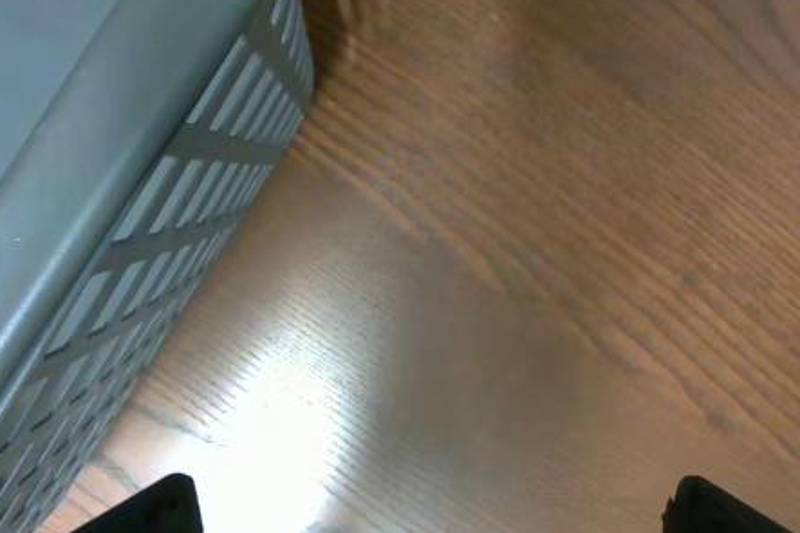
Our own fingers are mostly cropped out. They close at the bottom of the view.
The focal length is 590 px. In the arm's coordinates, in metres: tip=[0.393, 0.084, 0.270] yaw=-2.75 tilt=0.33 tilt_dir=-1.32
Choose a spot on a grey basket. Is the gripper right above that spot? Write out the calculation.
Grey basket: at (89, 188)
Where the gripper would land: (405, 294)
Gap right in the picture ~ -0.063 m
Gap up in the picture ~ 0.052 m
Picture right, in the arm's axes = (cos(yaw), sin(yaw)) = (cos(-2.75), sin(-2.75)) = (-0.924, -0.382)
Picture up, in the arm's axes = (-sin(yaw), cos(yaw)) = (0.382, -0.924)
Move = gap right * picture right + gap up * picture up = -0.063 * (-0.924, -0.382) + 0.052 * (0.382, -0.924) = (0.078, -0.024) m
New position = tip + move = (0.393, 0.084) + (0.078, -0.024) = (0.471, 0.060) m
Distance to move = sqrt(0.078**2 + (-0.024)**2) = 0.082 m
Lined up (within 0.02 m)? 0.082 >= 0.02, so no
